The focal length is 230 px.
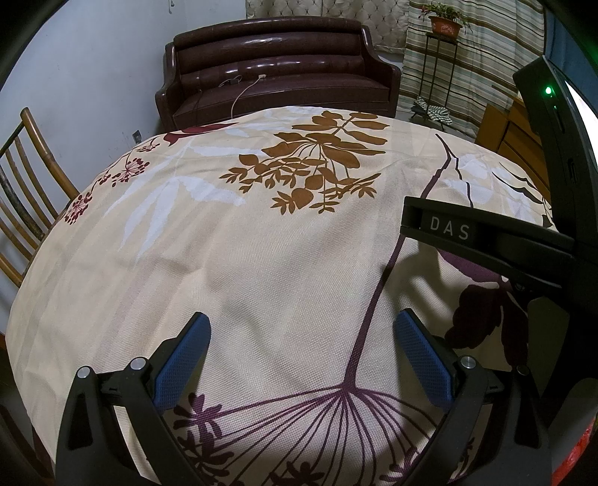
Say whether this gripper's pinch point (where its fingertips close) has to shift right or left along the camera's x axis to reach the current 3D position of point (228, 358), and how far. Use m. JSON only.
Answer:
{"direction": "left", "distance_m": 0.035}

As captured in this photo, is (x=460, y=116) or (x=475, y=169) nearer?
(x=475, y=169)

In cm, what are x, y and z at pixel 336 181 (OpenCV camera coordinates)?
(2.7, -5.6, 17.7)

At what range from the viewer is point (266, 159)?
0.200 metres

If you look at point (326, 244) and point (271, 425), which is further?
point (326, 244)

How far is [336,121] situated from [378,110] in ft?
5.552

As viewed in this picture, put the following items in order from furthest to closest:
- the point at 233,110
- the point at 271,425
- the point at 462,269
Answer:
the point at 233,110
the point at 462,269
the point at 271,425

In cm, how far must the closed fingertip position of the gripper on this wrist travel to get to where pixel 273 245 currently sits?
4.3

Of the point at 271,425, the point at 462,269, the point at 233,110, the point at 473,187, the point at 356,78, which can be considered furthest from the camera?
the point at 356,78

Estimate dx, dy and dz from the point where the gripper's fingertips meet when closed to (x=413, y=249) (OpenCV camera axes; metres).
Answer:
(0.072, -0.036, 0.006)

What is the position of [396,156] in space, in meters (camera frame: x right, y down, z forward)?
(0.094, -0.095, 0.202)

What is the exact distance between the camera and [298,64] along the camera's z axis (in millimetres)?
1474

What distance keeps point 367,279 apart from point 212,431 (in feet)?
0.372

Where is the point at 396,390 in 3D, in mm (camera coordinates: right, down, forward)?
(44, 65, 87)

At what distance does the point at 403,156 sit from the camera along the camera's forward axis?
0.681 ft

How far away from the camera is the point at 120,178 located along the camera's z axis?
201 millimetres

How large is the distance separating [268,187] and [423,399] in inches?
6.85

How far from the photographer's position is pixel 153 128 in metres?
1.423

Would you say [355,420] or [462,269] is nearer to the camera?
[355,420]

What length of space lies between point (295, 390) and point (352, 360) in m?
0.030

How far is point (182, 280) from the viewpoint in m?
0.125

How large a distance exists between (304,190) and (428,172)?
12.5 cm

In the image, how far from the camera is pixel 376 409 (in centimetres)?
8.3

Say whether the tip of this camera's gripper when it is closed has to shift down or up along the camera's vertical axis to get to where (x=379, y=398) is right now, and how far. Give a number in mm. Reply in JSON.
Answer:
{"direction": "down", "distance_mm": 32}

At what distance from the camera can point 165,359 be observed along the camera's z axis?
0.069m

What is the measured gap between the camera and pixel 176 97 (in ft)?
4.068

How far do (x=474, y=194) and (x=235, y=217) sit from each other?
0.214 meters
